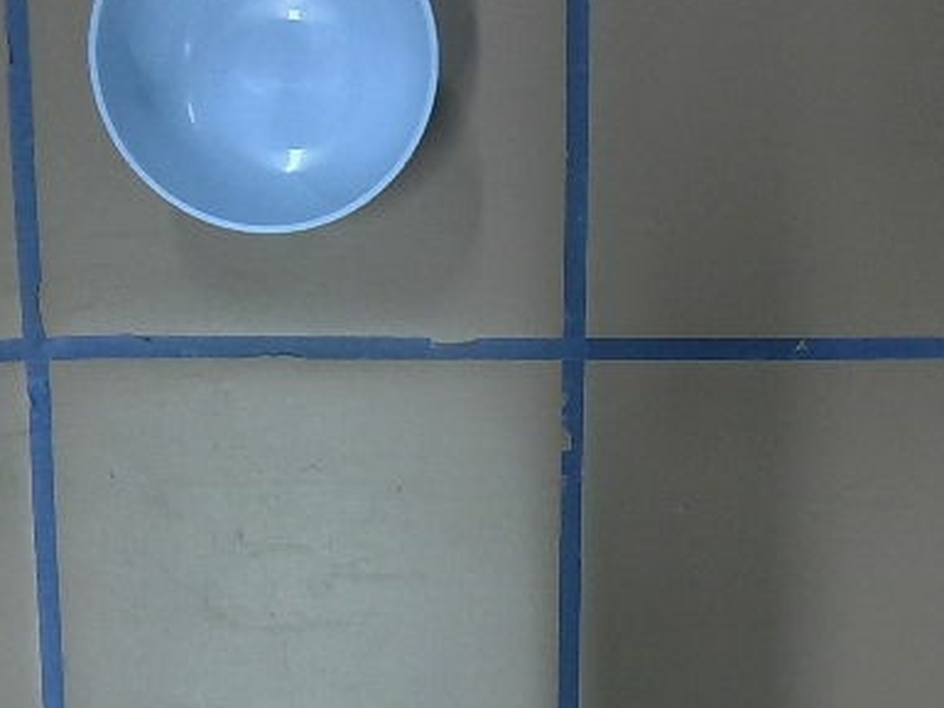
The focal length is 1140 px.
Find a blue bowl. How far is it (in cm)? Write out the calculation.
Location: (261, 28)
Edge pixels: (89, 60), (437, 60)
Size in pixels = 437 - 89 = 348 px
Real size ≈ 13.4 cm
Distance = focal length · real size / size in pixels = 1140 · 13.4 / 348 = 43.9 cm
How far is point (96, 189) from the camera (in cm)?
50.0
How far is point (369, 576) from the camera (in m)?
0.527
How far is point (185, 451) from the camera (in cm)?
51.8
